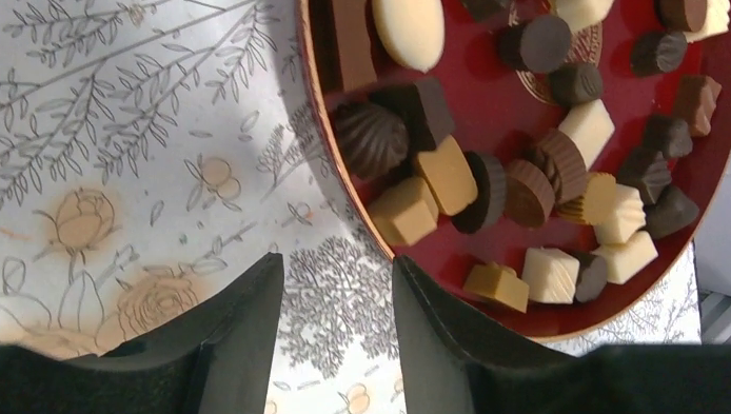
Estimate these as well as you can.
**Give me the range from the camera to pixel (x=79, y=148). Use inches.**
That's 5.2 in.

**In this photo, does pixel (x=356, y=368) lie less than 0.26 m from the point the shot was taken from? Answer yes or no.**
yes

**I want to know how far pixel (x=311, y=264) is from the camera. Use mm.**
176 mm, roughly.

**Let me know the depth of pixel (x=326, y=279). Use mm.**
I'd estimate 180 mm.

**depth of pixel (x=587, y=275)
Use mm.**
The depth is 243 mm.

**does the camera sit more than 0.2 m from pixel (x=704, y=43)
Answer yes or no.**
yes

